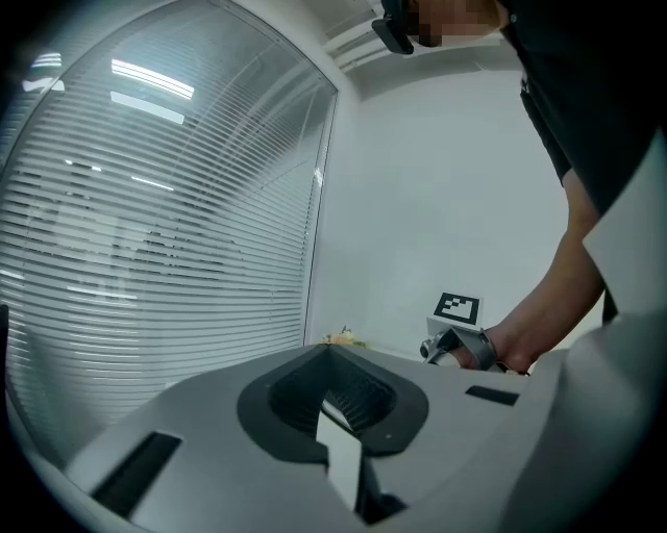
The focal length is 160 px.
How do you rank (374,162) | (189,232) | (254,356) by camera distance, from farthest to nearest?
1. (374,162)
2. (254,356)
3. (189,232)

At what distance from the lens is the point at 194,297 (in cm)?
34.2

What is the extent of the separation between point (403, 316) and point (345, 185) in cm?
68.2

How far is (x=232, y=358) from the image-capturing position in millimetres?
404

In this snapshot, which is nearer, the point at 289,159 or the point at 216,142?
the point at 216,142

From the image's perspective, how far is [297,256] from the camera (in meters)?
0.673

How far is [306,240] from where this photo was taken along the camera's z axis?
2.346 ft

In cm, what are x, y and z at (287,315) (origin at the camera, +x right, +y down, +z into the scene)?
(-18.7, 20.2, 61.9)

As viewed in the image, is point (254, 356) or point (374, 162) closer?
point (254, 356)

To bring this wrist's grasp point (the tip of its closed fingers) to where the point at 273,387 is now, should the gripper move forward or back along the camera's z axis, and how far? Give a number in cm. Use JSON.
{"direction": "back", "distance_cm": 5.5}

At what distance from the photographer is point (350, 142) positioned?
0.774 meters

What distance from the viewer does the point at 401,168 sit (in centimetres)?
64.9

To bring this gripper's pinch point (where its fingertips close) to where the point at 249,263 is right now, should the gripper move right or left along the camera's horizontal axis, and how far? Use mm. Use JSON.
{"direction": "left", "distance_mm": 282}

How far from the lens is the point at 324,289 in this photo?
736 millimetres

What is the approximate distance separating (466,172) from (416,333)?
0.778 metres

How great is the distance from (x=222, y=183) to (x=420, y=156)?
852 mm

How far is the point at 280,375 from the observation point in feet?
0.206

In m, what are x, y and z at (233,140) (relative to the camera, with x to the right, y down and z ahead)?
(-0.331, -0.429, 0.391)

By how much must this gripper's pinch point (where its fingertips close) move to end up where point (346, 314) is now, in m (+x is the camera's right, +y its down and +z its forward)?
(0.055, 0.162, 0.577)

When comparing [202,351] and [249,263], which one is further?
[249,263]

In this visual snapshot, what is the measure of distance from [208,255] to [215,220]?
10.5 centimetres

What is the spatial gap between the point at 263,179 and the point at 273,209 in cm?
11.9

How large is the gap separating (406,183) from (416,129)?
38.4 centimetres

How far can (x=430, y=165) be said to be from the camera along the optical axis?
600mm

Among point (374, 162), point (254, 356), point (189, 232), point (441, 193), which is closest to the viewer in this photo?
point (189, 232)

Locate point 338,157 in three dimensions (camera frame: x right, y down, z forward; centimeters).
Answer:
(3.3, -62.6, 79.0)

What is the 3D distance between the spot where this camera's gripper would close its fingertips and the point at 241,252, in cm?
47.1
